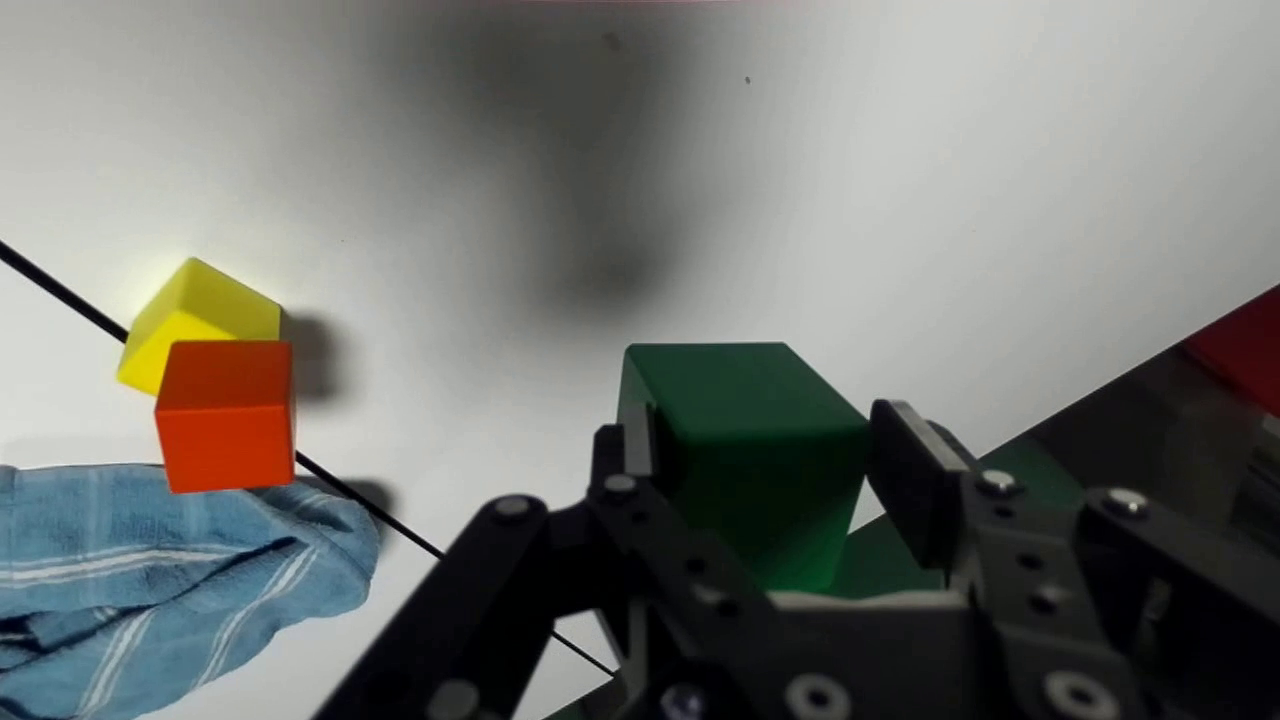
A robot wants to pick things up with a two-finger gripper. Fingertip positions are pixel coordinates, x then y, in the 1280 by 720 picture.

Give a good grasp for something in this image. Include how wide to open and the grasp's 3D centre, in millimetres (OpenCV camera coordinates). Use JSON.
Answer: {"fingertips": [[126, 396], [331, 413]], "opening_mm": 83, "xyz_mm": [-185, 22, 321]}

